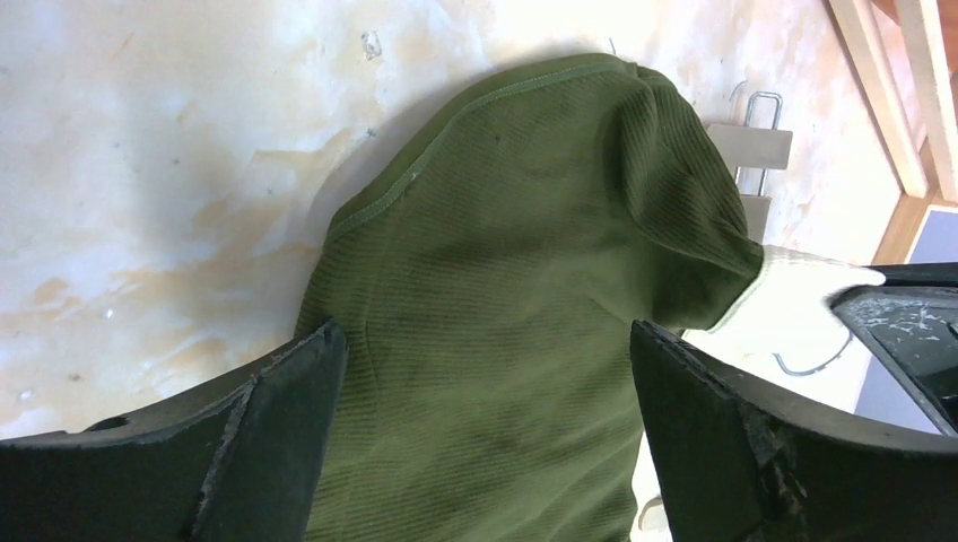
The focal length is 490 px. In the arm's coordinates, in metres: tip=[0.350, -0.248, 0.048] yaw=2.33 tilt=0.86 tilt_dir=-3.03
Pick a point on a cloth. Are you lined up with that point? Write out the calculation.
Cloth: pixel (543, 228)
Spot straight below the gripper: (442, 312)
Gap right in the picture ≈ 0.048 m
Gap up in the picture ≈ 0.026 m
Picture right, in the arm's axes = (cos(yaw), sin(yaw)) = (cos(2.33), sin(2.33)) = (-0.688, 0.725)
Picture up, in the arm's axes = (-sin(yaw), cos(yaw)) = (-0.725, -0.688)
Move = gap right × picture right + gap up × picture up = 0.048 × (-0.688, 0.725) + 0.026 × (-0.725, -0.688) = (-0.052, 0.017) m
New position = tip + move = (0.350, -0.248) + (-0.052, 0.017) = (0.298, -0.231) m
Distance to move = √((-0.052)² + 0.017²) = 0.055 m
Lined up (within 0.02 m)? 0.055 ≥ 0.02, so no
